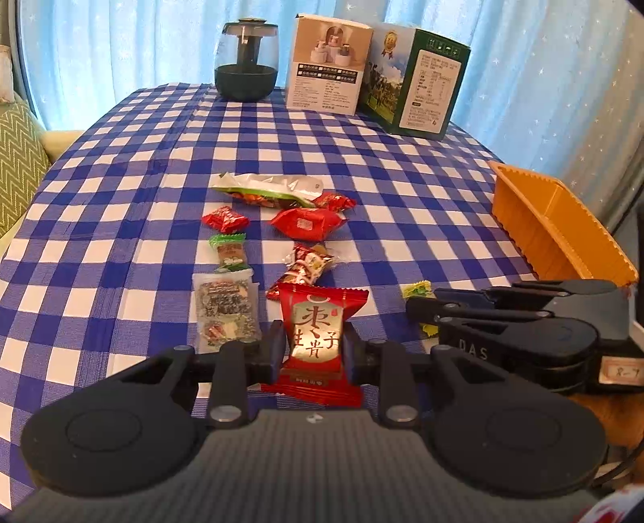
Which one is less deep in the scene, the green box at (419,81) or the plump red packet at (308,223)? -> Pretty sure it's the plump red packet.
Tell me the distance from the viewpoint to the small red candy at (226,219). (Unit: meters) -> It's 0.247 m away.
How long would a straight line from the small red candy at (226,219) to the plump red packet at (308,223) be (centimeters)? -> Just about 7.0 cm.
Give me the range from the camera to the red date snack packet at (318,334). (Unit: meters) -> The camera is 0.138 m from the red date snack packet at (318,334).
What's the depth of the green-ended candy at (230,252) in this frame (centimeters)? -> The depth is 22.8 cm.
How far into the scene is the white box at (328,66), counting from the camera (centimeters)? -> About 46.2 cm from the camera.
